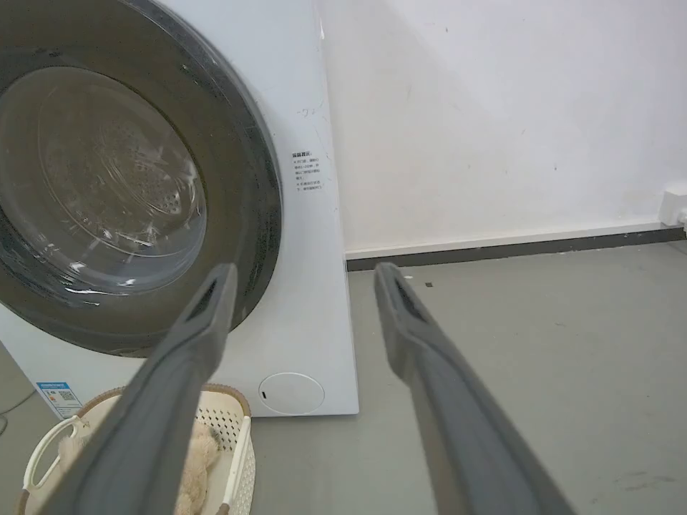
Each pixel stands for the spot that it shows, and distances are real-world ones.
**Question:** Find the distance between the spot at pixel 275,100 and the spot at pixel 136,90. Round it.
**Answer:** 6 inches

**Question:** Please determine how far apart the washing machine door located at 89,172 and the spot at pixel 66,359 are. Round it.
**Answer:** 14 inches

